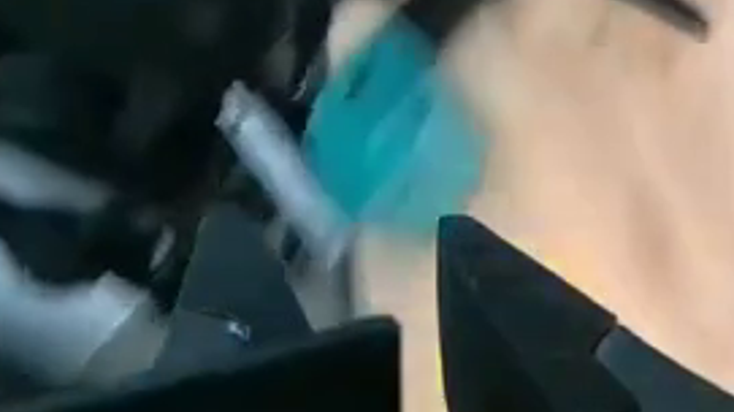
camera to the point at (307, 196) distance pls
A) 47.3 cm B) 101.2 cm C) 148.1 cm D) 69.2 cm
D
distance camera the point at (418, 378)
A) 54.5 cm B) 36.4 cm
A
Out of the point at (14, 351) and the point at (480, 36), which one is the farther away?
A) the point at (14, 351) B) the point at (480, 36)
A
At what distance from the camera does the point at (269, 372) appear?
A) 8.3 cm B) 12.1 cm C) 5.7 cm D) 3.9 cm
C
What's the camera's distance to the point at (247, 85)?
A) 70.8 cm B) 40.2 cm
A
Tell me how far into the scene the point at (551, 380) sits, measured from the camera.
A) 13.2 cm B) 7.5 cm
B
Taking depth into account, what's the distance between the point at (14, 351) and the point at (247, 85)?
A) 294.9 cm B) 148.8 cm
A
